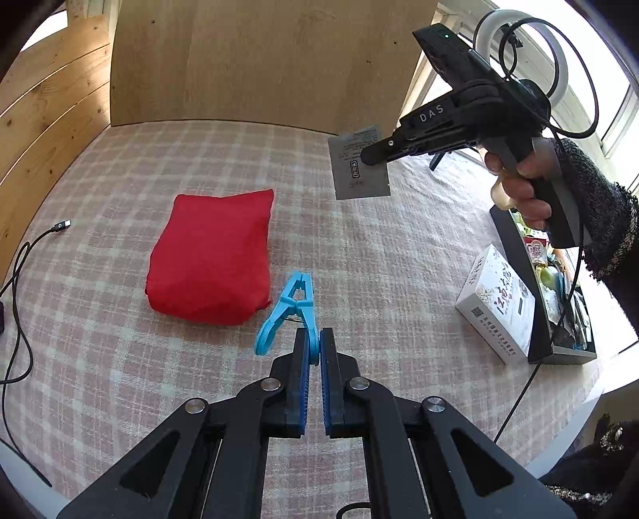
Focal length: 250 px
(1) What is the distance between the camera and the point at (498, 235) (cm)?
Solution: 37.1
(2) Depth difference? the red pouch at pixel (212, 256) vs. the blue clothes peg at pixel (288, 311). Give it in cm.
Solution: 3.9
(3) Find which of the point at (233, 359) and the checked cloth at pixel (380, 248) lies farther from the camera.
Solution: checked cloth at pixel (380, 248)
(4) How far does the camera sit from the point at (259, 69) (cm)?
Solution: 28.0
(5) For this image, is the camera closer to the point at (245, 170) or not, when compared with the point at (326, 453)?
Solution: no
